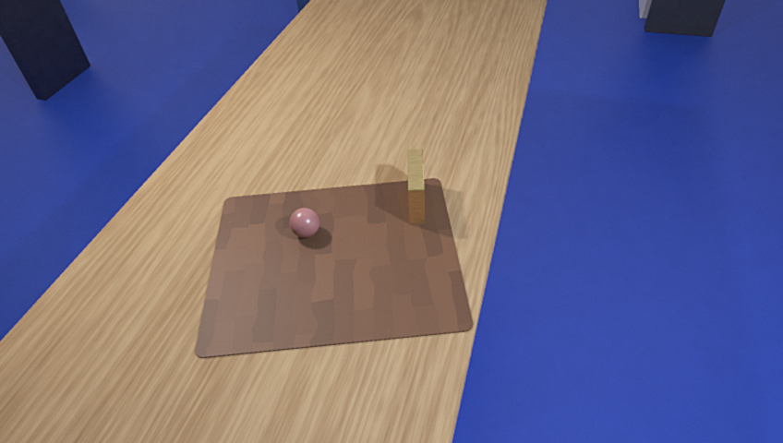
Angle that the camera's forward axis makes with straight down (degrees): 46°
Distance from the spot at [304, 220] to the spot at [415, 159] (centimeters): 18.7 cm
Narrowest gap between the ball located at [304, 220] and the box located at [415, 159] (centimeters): 13.1 cm
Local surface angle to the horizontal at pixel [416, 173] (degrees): 0°
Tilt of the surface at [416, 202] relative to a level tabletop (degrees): 90°
